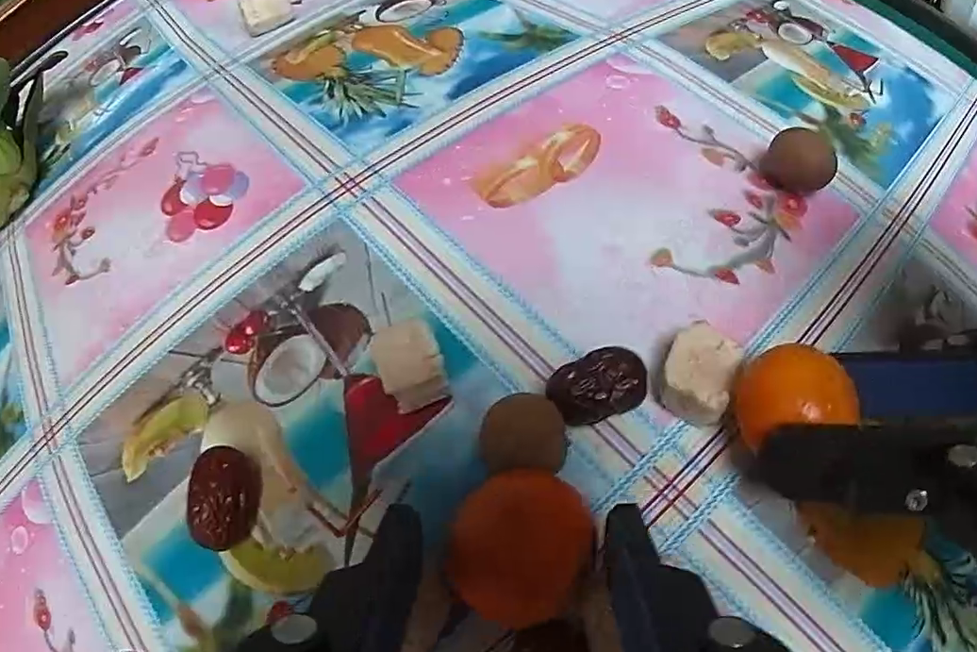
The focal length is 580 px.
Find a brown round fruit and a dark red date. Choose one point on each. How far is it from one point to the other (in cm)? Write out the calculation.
Brown round fruit: pixel (522, 431), depth: about 13.6 cm
Dark red date: pixel (596, 386), depth: about 14.3 cm
Difference across the image: about 2.1 cm
Depth difference = 14.3 - 13.6 = 0.7 cm
Distance = sqrt(difference across the image^2 + depth difference^2) = sqrt(2.1^2 + 0.7^2) = 2.2 cm
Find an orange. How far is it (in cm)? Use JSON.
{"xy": [521, 546], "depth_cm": 11.0}
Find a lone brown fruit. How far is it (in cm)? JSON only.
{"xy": [799, 159], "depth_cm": 17.6}
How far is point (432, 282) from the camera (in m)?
0.18
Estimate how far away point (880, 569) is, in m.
0.13
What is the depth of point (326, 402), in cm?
16.3
